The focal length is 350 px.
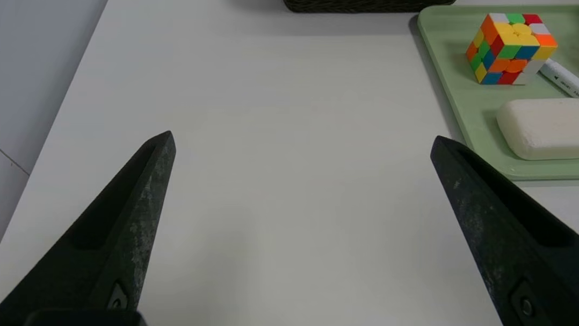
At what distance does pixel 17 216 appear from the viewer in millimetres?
297

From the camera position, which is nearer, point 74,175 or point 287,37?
point 74,175

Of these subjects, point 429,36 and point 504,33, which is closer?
point 504,33

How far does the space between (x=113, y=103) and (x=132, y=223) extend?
0.338m

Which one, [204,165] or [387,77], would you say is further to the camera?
[387,77]

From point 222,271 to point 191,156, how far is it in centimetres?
11.8

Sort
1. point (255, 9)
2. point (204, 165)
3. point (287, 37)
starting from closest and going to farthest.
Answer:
point (204, 165)
point (287, 37)
point (255, 9)

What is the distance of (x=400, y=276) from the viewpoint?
0.279 metres

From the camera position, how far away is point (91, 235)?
76 millimetres

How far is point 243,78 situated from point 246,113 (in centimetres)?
5.5

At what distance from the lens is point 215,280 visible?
27.3 centimetres

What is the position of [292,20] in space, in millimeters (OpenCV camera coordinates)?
(4, -191, 460)

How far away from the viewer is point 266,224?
30.0 centimetres

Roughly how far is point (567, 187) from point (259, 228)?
0.285 m

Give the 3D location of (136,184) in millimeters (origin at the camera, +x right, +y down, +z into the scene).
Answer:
(-41, 6, 92)

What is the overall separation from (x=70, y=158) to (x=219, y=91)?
0.548 feet

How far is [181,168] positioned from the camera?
1.078ft

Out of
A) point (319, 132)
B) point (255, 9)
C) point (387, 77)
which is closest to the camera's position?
point (319, 132)

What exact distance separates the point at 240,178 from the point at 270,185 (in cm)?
2.9

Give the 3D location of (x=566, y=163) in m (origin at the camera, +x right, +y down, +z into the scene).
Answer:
(0.265, 0.000, 0.339)

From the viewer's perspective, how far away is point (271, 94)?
1.259ft

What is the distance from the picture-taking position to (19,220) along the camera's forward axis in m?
0.295

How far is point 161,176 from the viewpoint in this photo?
107mm
